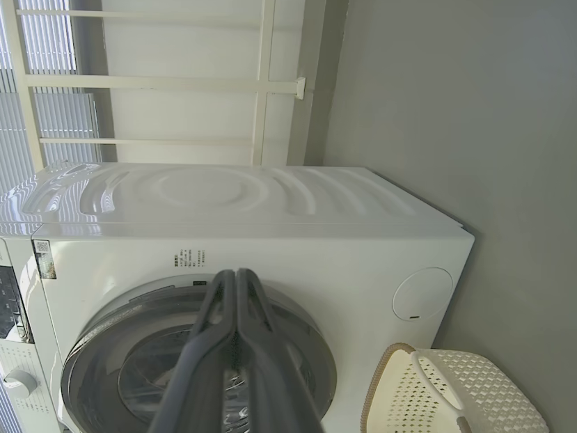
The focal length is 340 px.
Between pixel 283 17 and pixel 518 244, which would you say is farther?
pixel 283 17

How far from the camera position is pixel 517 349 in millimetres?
534

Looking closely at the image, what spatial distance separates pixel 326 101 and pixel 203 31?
0.468 metres

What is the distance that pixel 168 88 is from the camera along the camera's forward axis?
1.124 m

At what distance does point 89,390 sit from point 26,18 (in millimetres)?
1141

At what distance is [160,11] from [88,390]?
1.089 m

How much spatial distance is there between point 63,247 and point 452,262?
58.0 centimetres

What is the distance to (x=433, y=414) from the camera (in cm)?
65.9

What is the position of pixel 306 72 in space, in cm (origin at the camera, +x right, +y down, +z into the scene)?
(5.8, -49.5, 121.5)

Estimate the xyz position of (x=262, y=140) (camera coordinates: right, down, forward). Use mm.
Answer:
(-94, -274, 1248)

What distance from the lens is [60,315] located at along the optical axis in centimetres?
45.8

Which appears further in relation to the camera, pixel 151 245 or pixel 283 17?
pixel 283 17

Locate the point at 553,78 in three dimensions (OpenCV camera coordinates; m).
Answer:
(0.327, -0.172, 0.482)

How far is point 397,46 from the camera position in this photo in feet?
2.783

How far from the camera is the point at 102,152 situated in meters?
1.170

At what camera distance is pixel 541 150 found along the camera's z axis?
1.650 feet

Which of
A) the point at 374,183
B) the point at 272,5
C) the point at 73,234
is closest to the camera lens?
the point at 73,234

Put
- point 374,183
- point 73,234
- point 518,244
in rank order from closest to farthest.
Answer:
point 73,234, point 518,244, point 374,183

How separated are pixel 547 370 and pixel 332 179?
432 mm

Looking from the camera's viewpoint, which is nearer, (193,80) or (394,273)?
(394,273)

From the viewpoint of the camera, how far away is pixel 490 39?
58.0 cm

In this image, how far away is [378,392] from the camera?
661 millimetres

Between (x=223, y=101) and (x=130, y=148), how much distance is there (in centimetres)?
38.2
